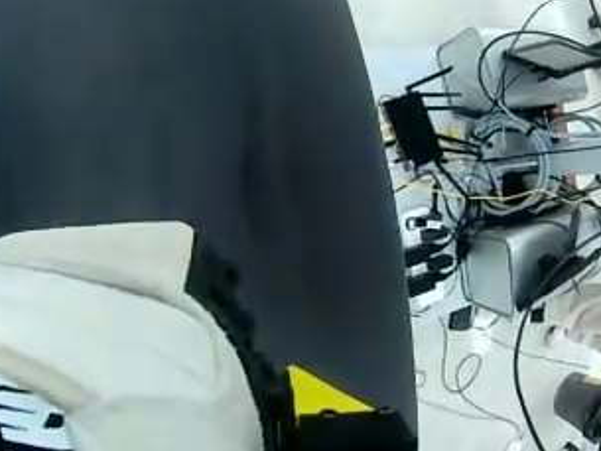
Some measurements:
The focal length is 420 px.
Input: From the viewpoint of this shot, is the spot at pixel (99,20) under 6 inches away?
1) Yes
2) No
Output: 2
Input: Give the depth of the spot at pixel (477,127) relative to the camera.
1) 28.2 inches
2) 42.2 inches
3) 12.6 inches
4) 18.8 inches
Output: 2
Input: What's the depth to the spot at pixel (556,282)?
1) 215.8 inches
2) 34.0 inches
3) 62.9 inches
4) 116.5 inches
Output: 2
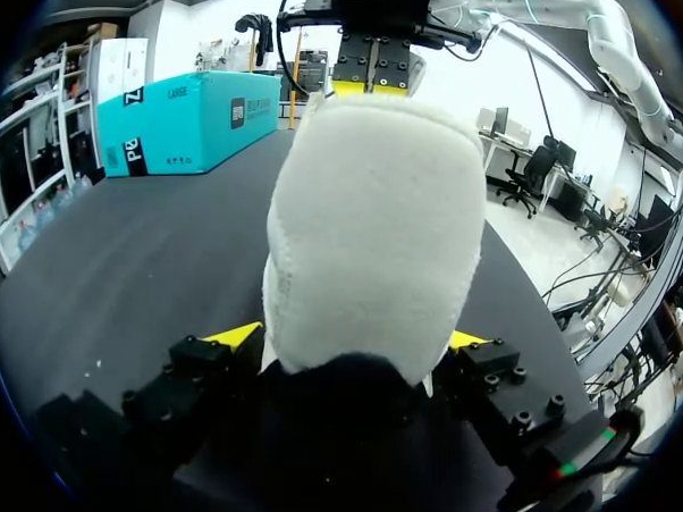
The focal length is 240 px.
Input: From the viewpoint of this shot, is the spot at pixel (507,95) under 200 inches away?
1) Yes
2) No
Output: 1
Input: Give the depth of the spot at pixel (186,352) relative to the camera.
1) 0.5 inches
2) 2.5 inches
3) 0.9 inches
4) 1.5 inches
Output: 2
Input: What's the depth to the spot at pixel (345,196)?
1) 0.7 inches
2) 2.0 inches
3) 1.1 inches
4) 3.4 inches
Output: 2
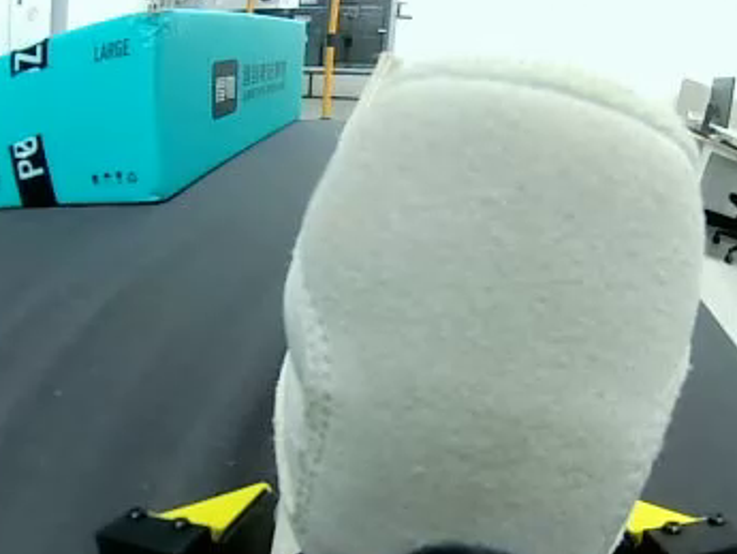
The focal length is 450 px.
Input: From the viewpoint of this shot, is the spot at pixel (684,469) under 3 inches away?
1) No
2) Yes
Output: 1
Input: Give the depth of the spot at pixel (276,101) relative to the camera.
1) 5.9 inches
2) 21.8 inches
3) 42.0 inches
4) 11.3 inches
Output: 2
Input: What's the depth to the spot at pixel (712,212)?
1) 192.1 inches
2) 326.0 inches
3) 66.7 inches
4) 113.2 inches
Output: 4
